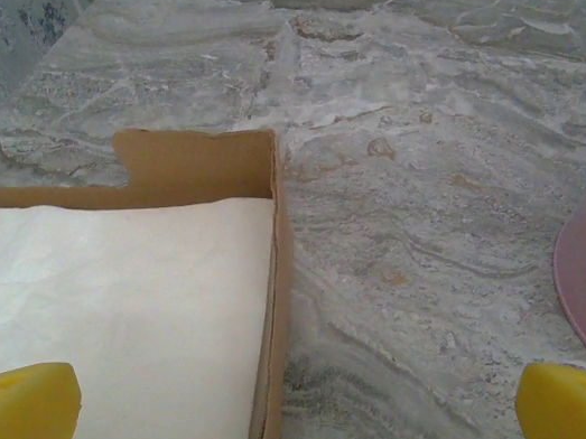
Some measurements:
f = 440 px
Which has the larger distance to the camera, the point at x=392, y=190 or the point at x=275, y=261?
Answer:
The point at x=392, y=190
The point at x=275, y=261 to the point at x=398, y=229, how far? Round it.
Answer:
Roughly 8 cm
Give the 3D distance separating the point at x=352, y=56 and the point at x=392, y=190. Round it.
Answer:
Roughly 11 cm
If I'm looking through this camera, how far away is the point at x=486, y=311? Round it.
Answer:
Roughly 16 cm
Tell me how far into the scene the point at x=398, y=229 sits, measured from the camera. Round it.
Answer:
Roughly 19 cm
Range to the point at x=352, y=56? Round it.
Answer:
Roughly 27 cm
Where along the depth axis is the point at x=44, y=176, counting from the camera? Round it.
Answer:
Roughly 23 cm
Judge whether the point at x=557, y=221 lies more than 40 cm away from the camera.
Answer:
Nope
